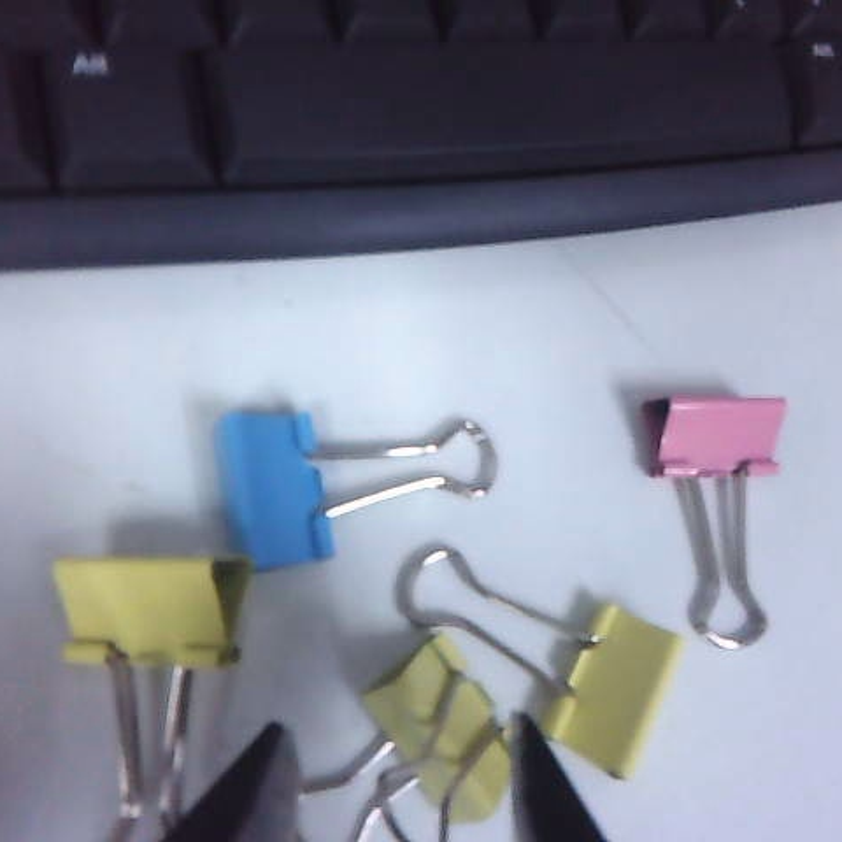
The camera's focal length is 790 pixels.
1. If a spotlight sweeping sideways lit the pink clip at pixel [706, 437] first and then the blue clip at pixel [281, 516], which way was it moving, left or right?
Left.
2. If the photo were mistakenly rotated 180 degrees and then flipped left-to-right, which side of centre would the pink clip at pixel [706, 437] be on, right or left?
Right.
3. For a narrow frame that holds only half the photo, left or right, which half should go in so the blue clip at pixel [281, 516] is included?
Left.
